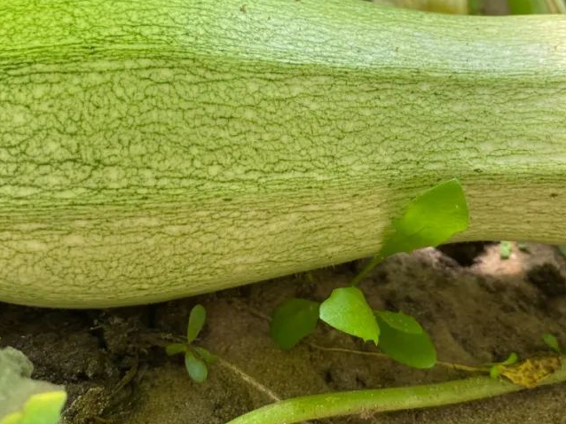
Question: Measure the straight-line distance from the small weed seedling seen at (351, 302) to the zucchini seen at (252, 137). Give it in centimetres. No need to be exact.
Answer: ~5cm.

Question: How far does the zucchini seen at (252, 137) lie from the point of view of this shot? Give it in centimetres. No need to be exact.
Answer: ~25cm.

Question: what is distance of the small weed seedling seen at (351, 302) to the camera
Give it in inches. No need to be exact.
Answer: ~10in.

